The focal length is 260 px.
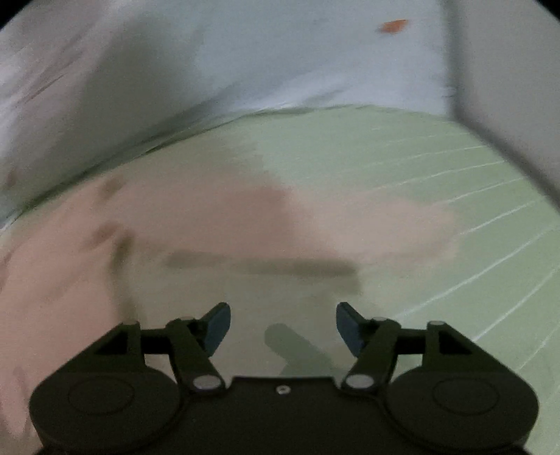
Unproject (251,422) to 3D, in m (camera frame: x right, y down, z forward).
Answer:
(-0.007, 0.036, 0.043)

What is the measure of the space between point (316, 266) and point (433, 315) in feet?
0.338

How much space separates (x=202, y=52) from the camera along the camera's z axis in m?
0.322

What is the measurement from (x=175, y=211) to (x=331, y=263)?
0.607ft

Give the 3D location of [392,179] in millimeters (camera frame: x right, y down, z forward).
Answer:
(125, -75, 277)

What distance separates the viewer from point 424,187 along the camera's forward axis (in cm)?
26.3

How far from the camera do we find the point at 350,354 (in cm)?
16.1

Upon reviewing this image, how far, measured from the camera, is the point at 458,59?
325 mm

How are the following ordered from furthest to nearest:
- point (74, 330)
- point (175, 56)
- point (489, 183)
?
point (175, 56), point (489, 183), point (74, 330)

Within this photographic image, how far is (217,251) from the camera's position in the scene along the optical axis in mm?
233

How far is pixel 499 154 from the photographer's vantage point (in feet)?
1.004

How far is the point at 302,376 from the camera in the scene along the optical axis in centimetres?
15.6

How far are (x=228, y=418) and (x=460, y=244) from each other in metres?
0.244

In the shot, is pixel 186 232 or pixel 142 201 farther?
pixel 142 201

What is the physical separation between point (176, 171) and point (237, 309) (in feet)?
0.796

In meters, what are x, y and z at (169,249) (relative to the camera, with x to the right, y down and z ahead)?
(-0.116, 0.006, 0.242)

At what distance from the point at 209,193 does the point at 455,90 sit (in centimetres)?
50.1

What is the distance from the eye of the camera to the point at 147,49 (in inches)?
10.95

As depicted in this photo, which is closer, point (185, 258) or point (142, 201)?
point (185, 258)

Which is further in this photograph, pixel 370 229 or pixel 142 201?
pixel 142 201

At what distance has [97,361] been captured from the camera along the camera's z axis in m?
0.054

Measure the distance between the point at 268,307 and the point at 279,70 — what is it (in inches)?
15.99

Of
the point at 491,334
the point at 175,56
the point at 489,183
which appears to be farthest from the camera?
the point at 175,56
